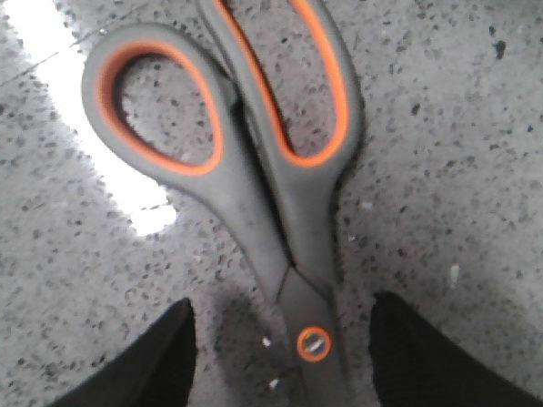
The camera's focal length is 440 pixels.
Prompt: How far is it from the fingertips to the scissors at (249, 177) (metres)?
Response: About 0.046 m from the scissors at (249, 177).

